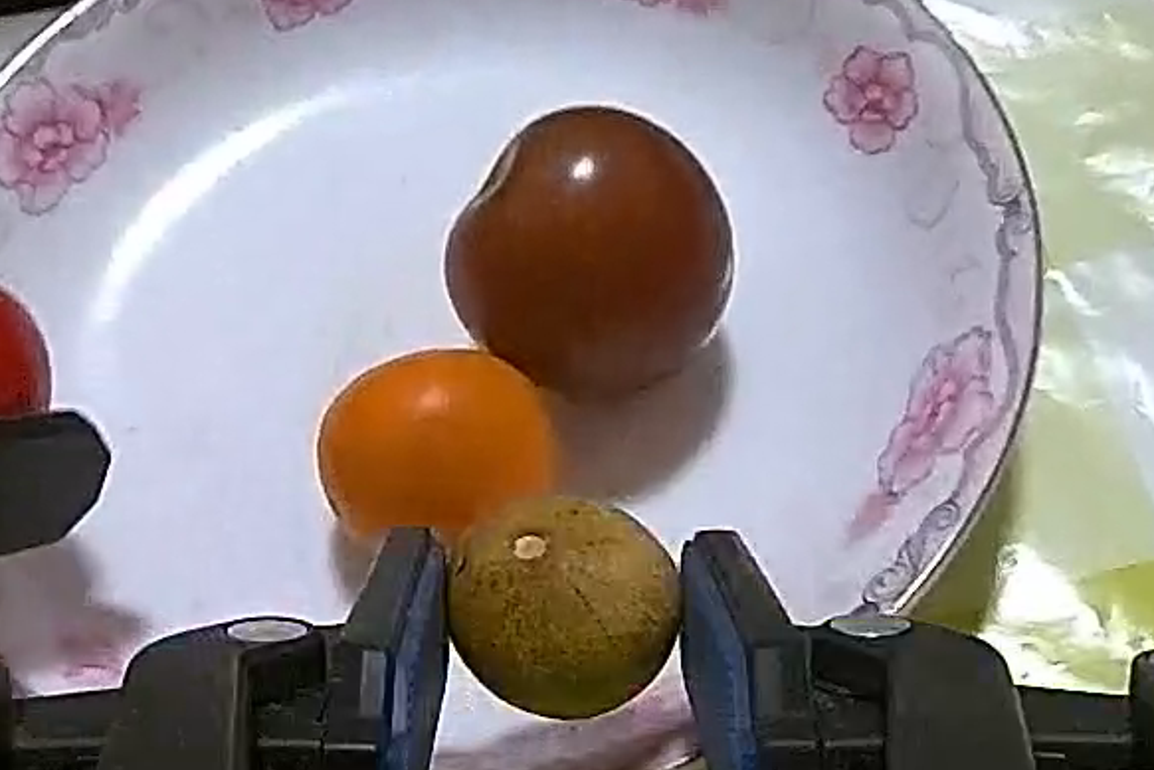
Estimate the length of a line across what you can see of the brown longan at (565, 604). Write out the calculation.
Physical size ≈ 2.2 cm
Opposite edges: (565, 499), (565, 721)
Size in pixels = 721 − 499 = 222 px
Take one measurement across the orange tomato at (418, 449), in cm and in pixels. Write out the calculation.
Physical size ≈ 3.4 cm
Opposite edges: (324, 494), (541, 393)
Size in pixels = √((541 − 324)² + (494 − 393)²) = 239 px
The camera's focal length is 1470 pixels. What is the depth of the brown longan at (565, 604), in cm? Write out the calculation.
Distance from the camera = focal length × physical size ÷ size in pixels = 1470 × 2.2 ÷ 222 = 14.6 cm
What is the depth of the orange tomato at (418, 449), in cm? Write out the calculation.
Distance from the camera = focal length × physical size ÷ size in pixels = 1470 × 3.4 ÷ 239 = 20.9 cm
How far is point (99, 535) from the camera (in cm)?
21.6
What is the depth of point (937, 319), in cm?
21.3
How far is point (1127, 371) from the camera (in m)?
0.225
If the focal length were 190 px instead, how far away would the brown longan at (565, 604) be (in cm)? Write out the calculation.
Distance from the camera = focal length × physical size ÷ size in pixels = 190 × 2.2 ÷ 222 = 1.9 cm
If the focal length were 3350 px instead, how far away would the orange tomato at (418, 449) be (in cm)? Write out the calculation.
Distance from the camera = focal length × physical size ÷ size in pixels = 3350 × 3.4 ÷ 239 = 47.7 cm
